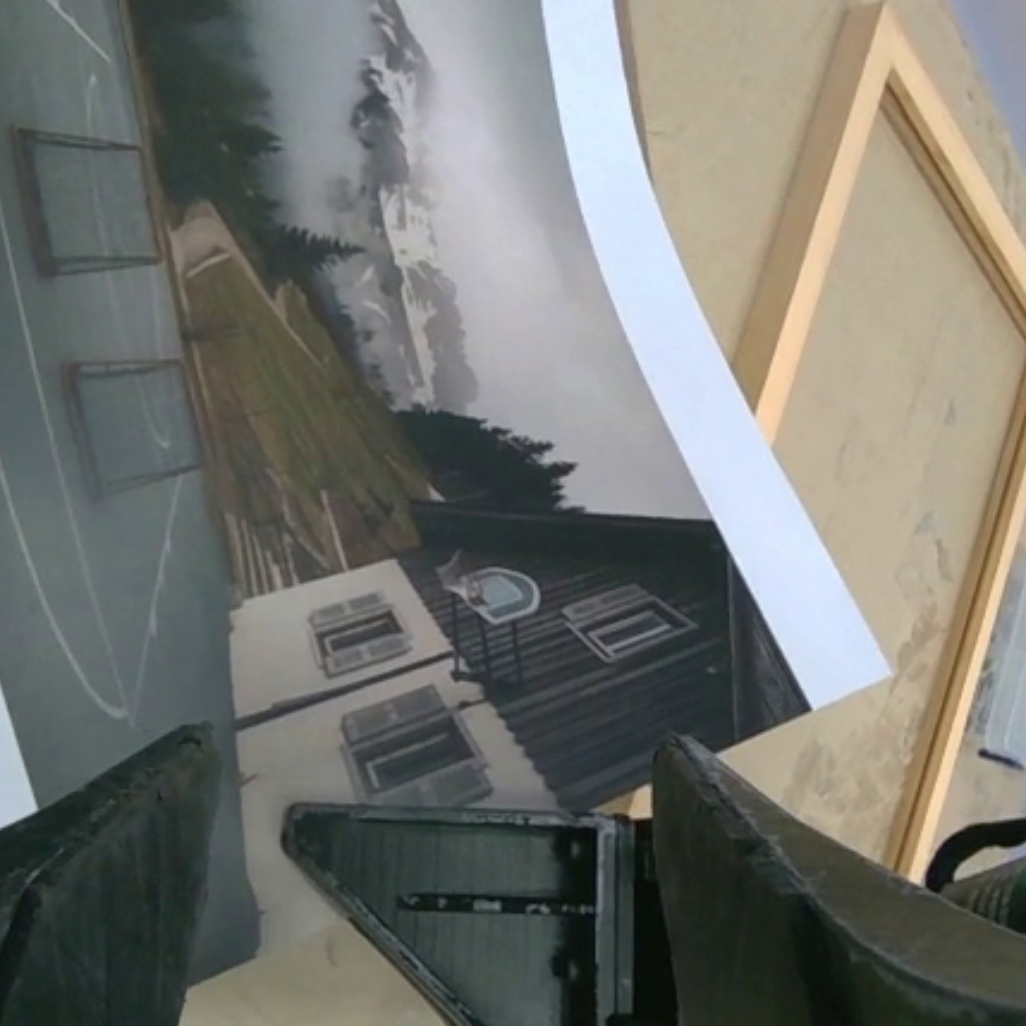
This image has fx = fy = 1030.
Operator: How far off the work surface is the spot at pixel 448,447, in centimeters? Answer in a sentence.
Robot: It's 2.5 cm up.
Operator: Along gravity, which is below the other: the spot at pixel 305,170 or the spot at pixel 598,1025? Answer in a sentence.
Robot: It's the spot at pixel 305,170.
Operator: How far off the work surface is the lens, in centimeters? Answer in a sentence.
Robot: The camera is at 27.7 cm.
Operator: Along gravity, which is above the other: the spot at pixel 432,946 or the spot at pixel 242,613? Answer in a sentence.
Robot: The spot at pixel 432,946 is higher.
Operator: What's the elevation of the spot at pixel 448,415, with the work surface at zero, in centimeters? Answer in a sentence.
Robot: Its height is 2.2 cm.
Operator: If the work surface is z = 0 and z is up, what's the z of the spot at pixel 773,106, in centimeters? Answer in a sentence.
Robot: Its height is 0.0 cm.
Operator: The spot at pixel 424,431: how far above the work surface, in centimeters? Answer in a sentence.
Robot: It's 2.2 cm up.
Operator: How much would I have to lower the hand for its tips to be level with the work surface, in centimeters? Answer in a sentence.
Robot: The tips are 16.9 cm up.
